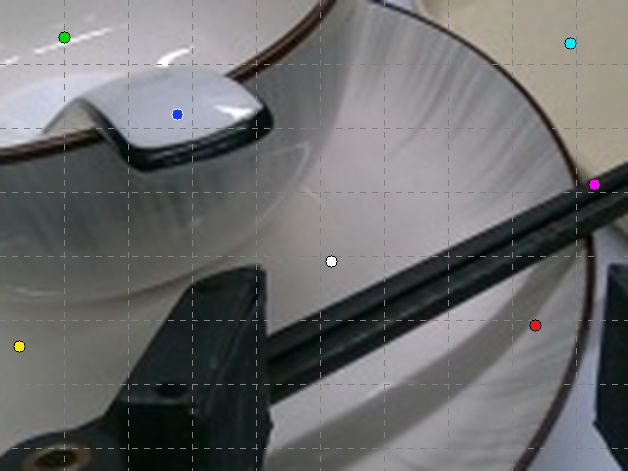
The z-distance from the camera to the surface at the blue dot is 8.9 centimetres.
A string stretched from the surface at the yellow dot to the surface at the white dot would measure 7.3 centimetres.
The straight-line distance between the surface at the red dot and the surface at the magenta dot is 3.0 centimetres.
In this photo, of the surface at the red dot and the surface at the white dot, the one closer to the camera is the surface at the red dot.
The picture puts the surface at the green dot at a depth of 19.6 centimetres.
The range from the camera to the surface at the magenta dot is 14.7 centimetres.
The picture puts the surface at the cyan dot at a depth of 23.5 centimetres.
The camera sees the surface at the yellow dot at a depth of 17.3 centimetres.
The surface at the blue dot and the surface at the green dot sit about 12.1 centimetres from each other.
